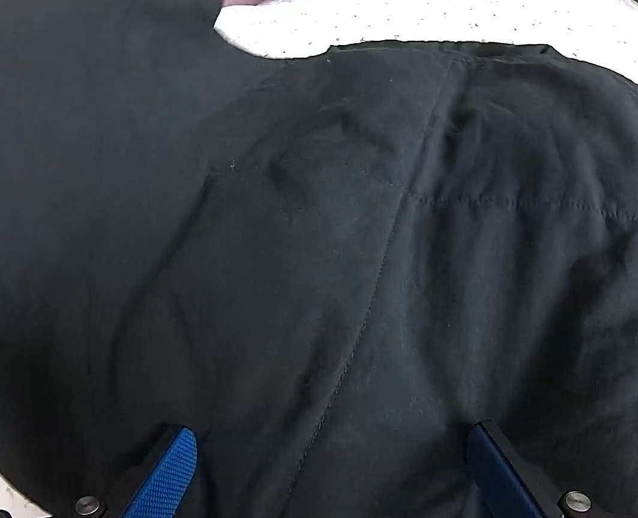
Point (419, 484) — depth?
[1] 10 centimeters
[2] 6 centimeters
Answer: [1] 10 centimeters
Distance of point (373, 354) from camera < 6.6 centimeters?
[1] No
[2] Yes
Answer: [1] No
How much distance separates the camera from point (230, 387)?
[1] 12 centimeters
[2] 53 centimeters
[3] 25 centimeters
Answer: [1] 12 centimeters
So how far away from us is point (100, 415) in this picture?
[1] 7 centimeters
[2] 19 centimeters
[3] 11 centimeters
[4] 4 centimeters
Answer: [3] 11 centimeters
